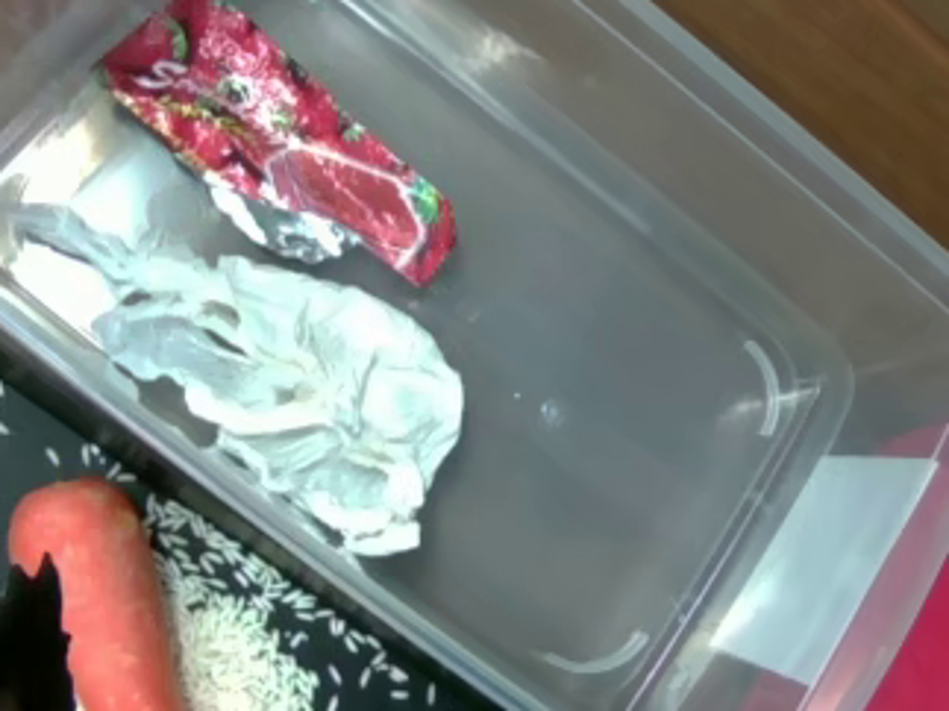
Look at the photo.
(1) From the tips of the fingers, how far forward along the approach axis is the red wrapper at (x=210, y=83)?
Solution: 27.4 centimetres
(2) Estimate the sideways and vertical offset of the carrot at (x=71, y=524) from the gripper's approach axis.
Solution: Left: 13.5 centimetres; down: 11.0 centimetres
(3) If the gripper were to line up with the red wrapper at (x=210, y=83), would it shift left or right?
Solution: Left
